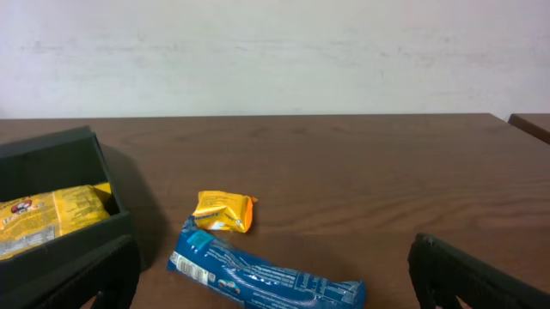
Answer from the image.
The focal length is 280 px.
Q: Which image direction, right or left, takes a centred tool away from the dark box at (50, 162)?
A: Right
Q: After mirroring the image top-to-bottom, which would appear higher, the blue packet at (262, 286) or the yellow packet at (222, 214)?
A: The blue packet
